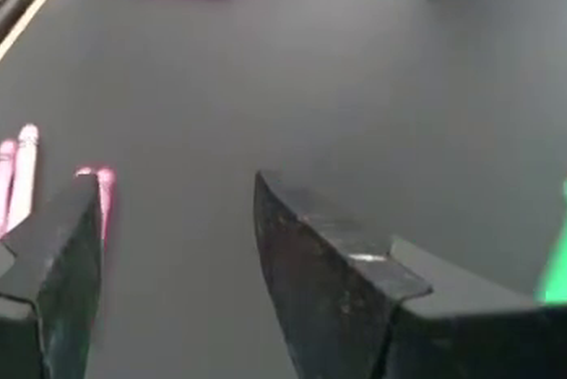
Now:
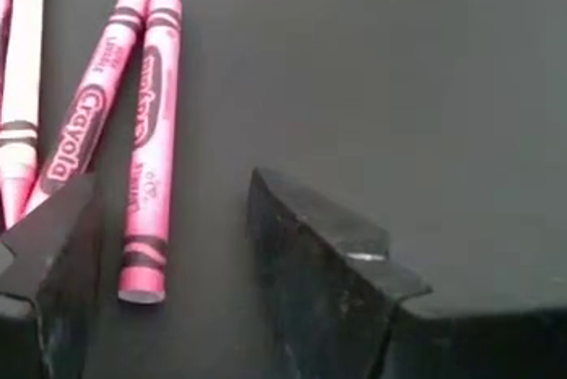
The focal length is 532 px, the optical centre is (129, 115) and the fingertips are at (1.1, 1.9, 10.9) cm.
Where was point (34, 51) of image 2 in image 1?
[28, 199]
